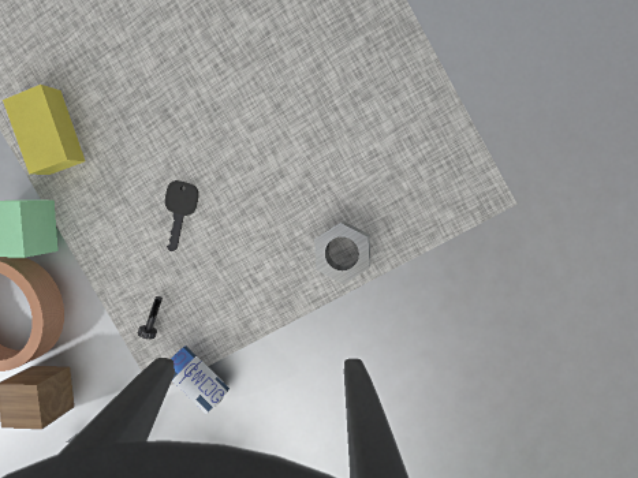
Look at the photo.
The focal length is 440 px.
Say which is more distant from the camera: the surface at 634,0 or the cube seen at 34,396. cube seen at 34,396
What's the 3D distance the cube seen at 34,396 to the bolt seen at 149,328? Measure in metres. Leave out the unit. 0.102
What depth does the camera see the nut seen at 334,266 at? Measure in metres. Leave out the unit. 0.323
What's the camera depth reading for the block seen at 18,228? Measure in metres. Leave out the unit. 0.337
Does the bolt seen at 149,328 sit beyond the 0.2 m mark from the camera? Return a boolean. true
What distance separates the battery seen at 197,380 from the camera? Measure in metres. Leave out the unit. 0.341
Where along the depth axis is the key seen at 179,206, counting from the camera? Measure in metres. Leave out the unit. 0.349
